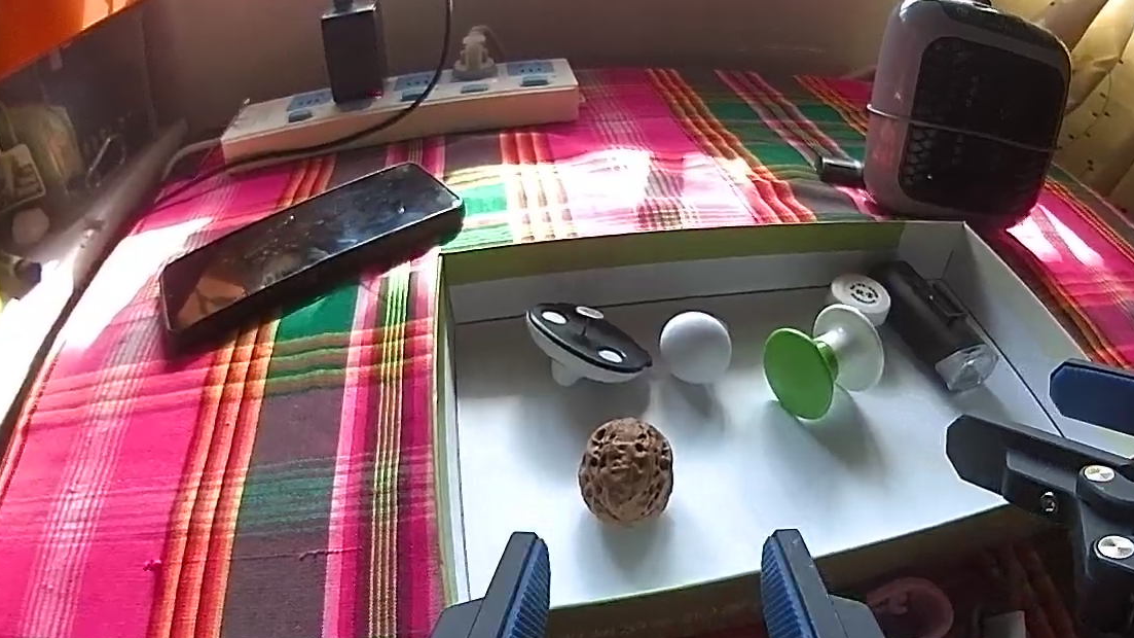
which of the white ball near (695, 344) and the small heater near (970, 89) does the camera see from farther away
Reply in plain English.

From the camera's viewpoint, the farther of the white ball near (695, 344) and the small heater near (970, 89) is the small heater.

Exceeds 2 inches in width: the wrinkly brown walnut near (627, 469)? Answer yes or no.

no

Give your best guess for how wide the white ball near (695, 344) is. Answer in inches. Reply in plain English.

The real-world width of the white ball near (695, 344) is close to 1.0 inches.

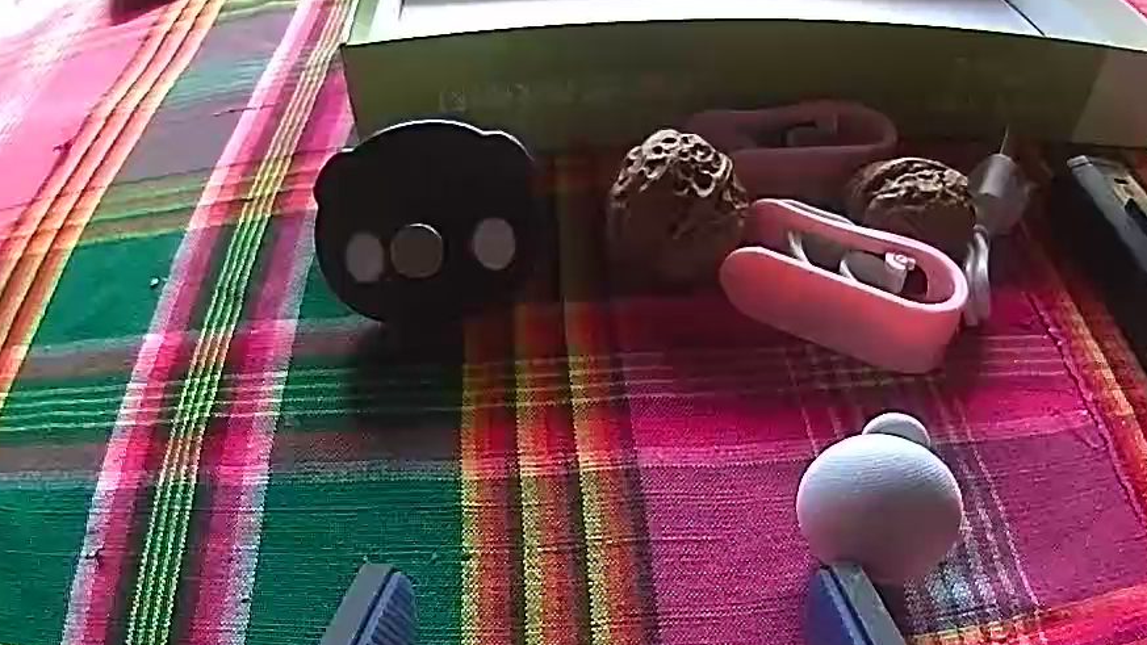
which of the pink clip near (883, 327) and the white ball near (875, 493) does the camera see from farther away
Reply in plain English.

From the camera's viewpoint, the farther of the pink clip near (883, 327) and the white ball near (875, 493) is the pink clip.

